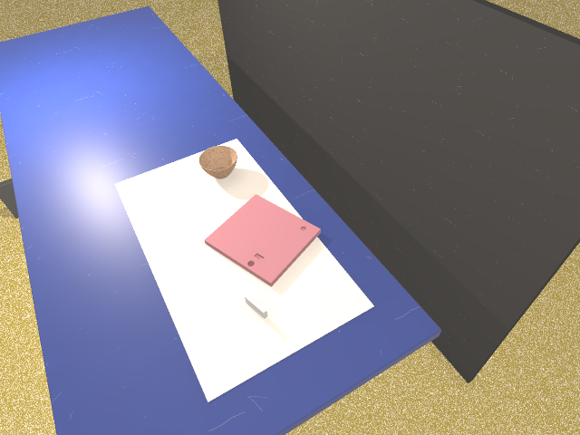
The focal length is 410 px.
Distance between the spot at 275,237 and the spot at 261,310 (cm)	18 cm
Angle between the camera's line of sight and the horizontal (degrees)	48 degrees
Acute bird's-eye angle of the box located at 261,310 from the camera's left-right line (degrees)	43 degrees
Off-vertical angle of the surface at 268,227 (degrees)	90 degrees
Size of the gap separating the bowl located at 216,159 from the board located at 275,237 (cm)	9 cm
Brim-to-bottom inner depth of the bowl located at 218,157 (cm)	5 cm
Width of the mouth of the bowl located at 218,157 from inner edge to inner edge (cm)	9 cm
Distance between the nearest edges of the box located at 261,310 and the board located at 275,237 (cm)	5 cm
